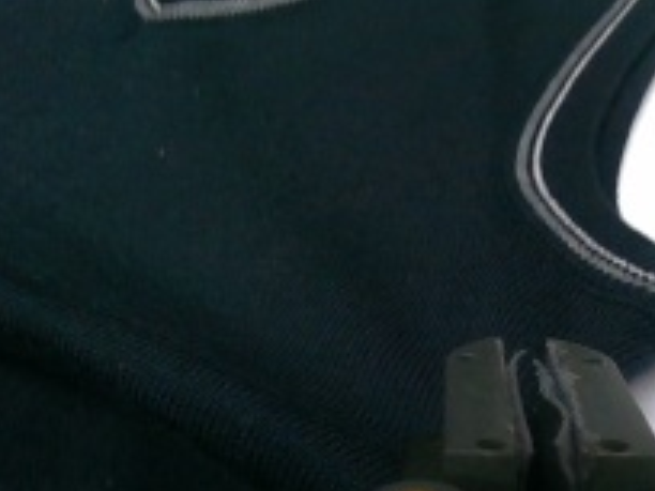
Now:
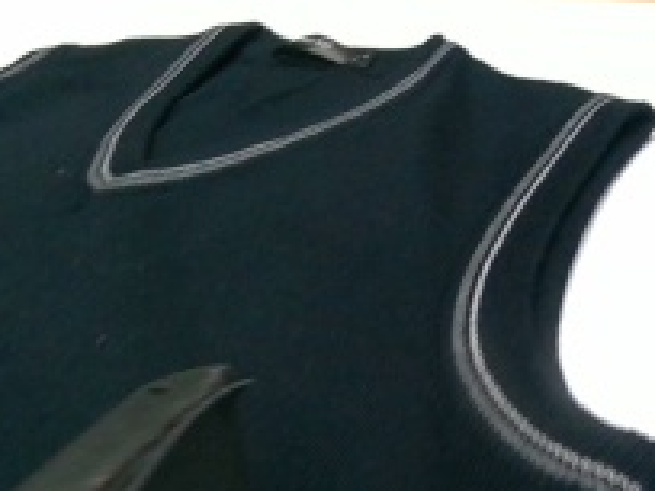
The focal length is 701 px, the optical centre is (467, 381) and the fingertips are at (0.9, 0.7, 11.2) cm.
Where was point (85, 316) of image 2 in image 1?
[143, 134]
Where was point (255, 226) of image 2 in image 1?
[307, 73]
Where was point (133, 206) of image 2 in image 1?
[184, 38]
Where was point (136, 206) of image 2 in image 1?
[187, 38]
